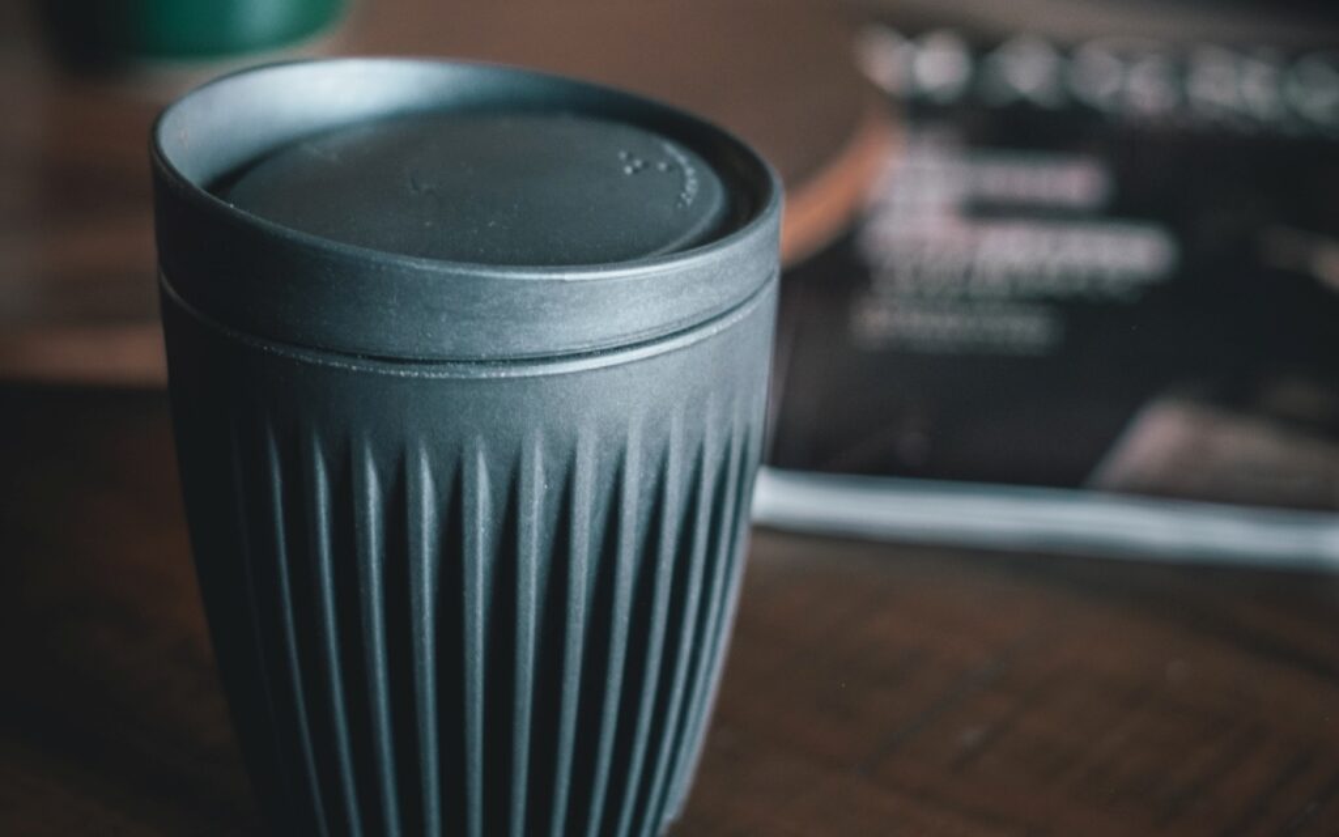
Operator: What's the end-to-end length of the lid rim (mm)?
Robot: 89
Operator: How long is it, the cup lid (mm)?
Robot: 93
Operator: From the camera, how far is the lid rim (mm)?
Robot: 347
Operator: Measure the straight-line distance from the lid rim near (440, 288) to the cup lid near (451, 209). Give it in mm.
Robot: 28
